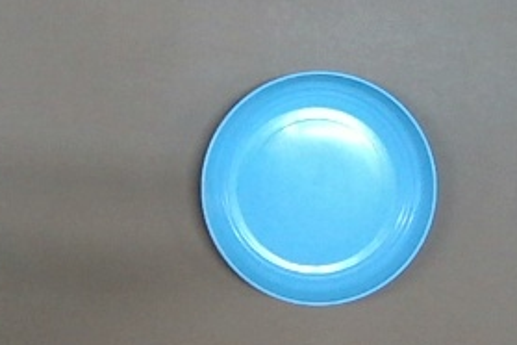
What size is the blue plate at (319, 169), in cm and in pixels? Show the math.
True span: about 19.7 cm
Edge pixels: (202, 189), (436, 189)
Apparent span = 436 - 202 = 234 px
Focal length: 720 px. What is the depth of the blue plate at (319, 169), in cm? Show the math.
Depth = focal length * true span / apparent span = 720 * 19.7 / 234 = 60.6 cm
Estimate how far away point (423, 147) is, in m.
0.605
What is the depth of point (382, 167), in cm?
62.0
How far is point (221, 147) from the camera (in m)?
0.608
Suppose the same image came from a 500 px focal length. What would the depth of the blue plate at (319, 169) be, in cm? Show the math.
Depth = focal length * true span / apparent span = 500 * 19.7 / 234 = 42.1 cm
